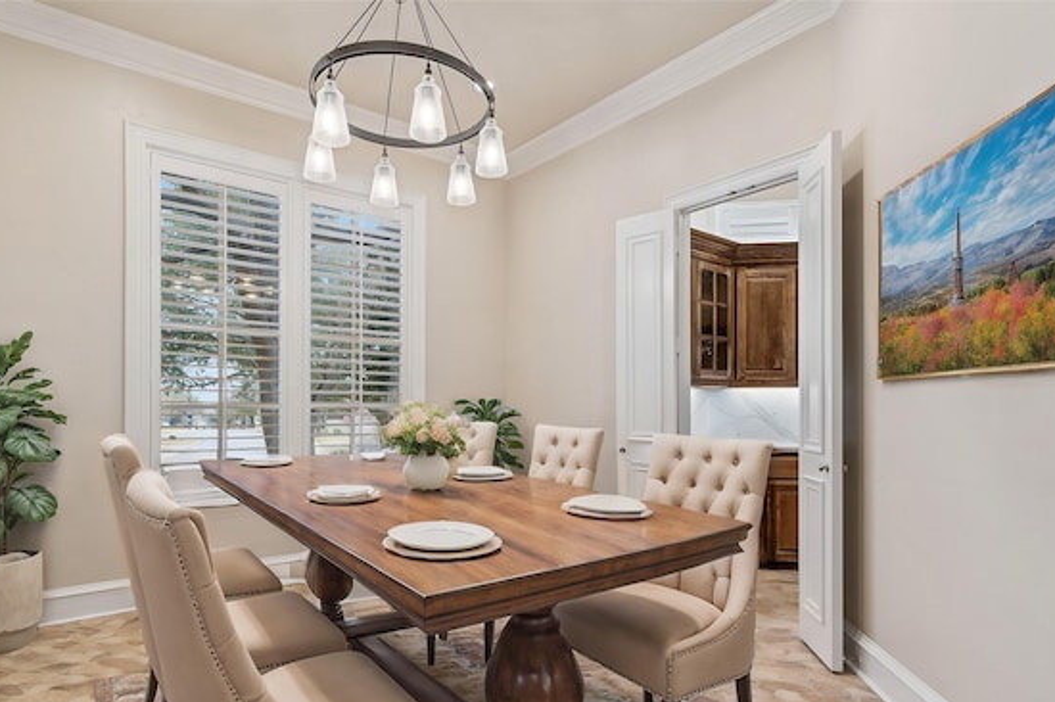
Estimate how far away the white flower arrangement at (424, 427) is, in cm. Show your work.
Endpoints: (382, 432), (464, 437)
Real size ≈ 30.8 cm
Apparent size = sqrt((464 - 382)^2 + (437 - 432)^2) = 82 px
Focal length ≈ 610 px
Distance from the camera = focal length * real size / apparent size = 610 * 30.8 / 82 = 229.1 cm
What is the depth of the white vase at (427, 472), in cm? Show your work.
Endpoints: (402, 471), (450, 471)
Real size ≈ 18.4 cm
Apparent size = 450 - 402 = 48 px
Distance from the camera = focal length * real size / apparent size = 610 * 18.4 / 48 = 233.8 cm
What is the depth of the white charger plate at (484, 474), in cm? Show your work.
Endpoints: (454, 474), (513, 474)
Real size ≈ 26.4 cm
Apparent size = 513 - 454 = 59 px
Distance from the camera = focal length * real size / apparent size = 610 * 26.4 / 59 = 272.9 cm
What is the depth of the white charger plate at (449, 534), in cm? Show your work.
Endpoints: (387, 536), (496, 536)
Real size ≈ 26.8 cm
Apparent size = 496 - 387 = 109 px
Distance from the camera = focal length * real size / apparent size = 610 * 26.8 / 109 = 150.0 cm
